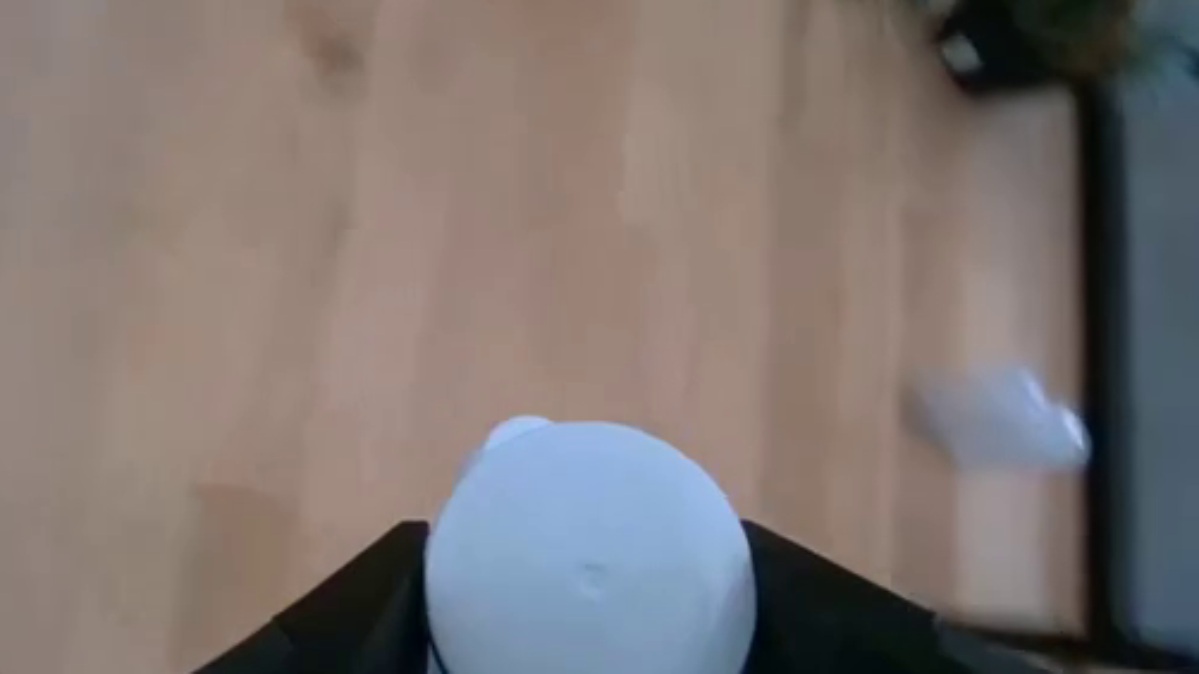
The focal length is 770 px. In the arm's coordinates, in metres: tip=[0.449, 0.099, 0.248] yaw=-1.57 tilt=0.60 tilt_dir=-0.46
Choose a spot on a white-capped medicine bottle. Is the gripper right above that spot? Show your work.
White-capped medicine bottle: at (591, 586)
Spot straight below the gripper: (561, 555)
Offset right in the image: about -0.005 m (as if seen from straight overhead; perspective puts the point's pixel right of the landing spot)
Offset up in the image: about -0.004 m
Image right, in the arm's axes = (cos(yaw), sin(yaw)) = (cos(-1.57), sin(-1.57)) = (0.001, -1.000)
Image up, in the arm's axes = (-sin(yaw), cos(yaw)) = (1.000, 0.001)
Move = offset right * image right + offset up * image up = -0.005 * (0.001, -1.000) + (-0.004) * (1.000, 0.001) = (-0.004, 0.005) m
Target = tip + move = (0.449, 0.099) + (-0.004, 0.005) = (0.445, 0.104) m
Length of the move = sqrt((-0.004)^2 + 0.005^2) = 0.006 m
Lined up (within 0.02 m)? 0.006 < 0.02, so yes
